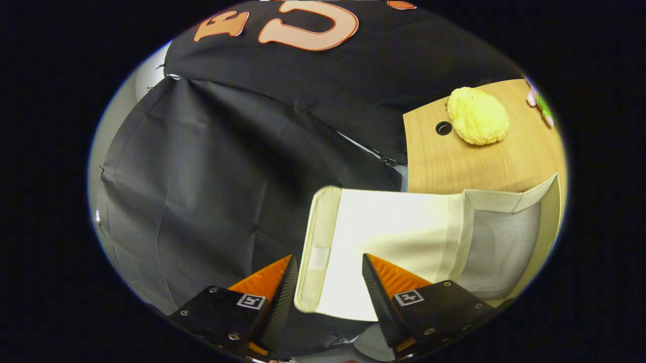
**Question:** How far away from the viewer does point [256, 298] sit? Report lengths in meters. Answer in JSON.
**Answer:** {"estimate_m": 0.061}

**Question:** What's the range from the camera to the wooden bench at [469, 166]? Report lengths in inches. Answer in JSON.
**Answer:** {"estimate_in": 11.3}

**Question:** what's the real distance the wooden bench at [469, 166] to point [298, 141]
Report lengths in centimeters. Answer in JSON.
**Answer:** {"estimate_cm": 63.0}

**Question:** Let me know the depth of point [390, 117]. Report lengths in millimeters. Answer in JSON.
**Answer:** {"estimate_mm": 649}

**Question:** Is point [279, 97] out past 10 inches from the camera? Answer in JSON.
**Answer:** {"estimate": true}

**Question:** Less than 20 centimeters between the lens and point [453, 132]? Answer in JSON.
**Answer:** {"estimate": false}

